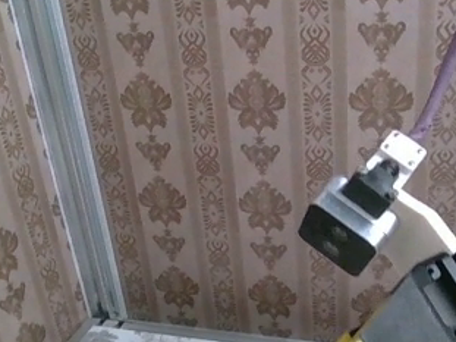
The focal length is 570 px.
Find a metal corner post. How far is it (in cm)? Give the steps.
Position in the image: (40, 37)
Opposite edges: (35, 93), (76, 84)
Size in the image = sqrt((76 - 35)^2 + (93 - 84)^2) = 42 px
Actual size ≈ 5.1 cm
Distance = focal length * actual size / size in the image = 570 * 5.1 / 42 = 69.2 cm
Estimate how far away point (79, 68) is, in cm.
70.3
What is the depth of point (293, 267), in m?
0.747
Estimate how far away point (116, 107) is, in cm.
71.5
